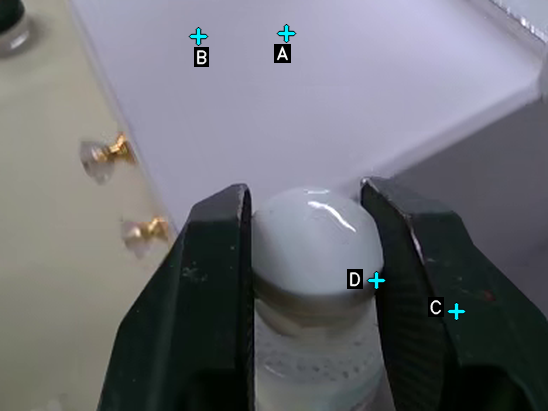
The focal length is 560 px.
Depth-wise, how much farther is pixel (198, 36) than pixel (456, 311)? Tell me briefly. Taking pixel (456, 311) as the reference, pixel (198, 36) is farther away by 12.6 cm.
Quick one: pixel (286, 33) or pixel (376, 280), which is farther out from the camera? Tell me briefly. For pixel (376, 280) versus pixel (286, 33), the deeper object is pixel (286, 33).
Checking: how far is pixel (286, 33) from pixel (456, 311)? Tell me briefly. The distance from pixel (286, 33) to pixel (456, 311) is 14.4 cm.
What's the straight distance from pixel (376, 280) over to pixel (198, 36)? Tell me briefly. From pixel (376, 280) to pixel (198, 36) it is 13.4 cm.
